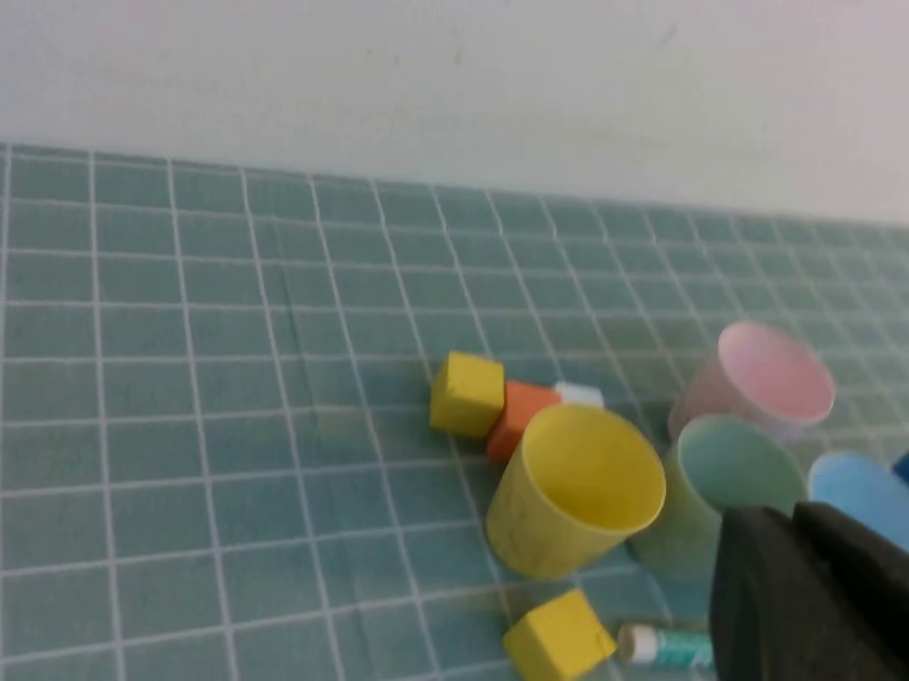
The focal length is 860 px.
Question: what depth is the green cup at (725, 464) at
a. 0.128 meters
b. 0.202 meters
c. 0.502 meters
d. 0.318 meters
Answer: c.

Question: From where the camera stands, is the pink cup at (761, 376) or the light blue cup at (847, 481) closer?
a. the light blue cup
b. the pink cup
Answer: a.

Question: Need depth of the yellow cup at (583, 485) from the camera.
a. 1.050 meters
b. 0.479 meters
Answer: b.

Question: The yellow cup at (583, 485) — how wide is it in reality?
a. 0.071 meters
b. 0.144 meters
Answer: a.

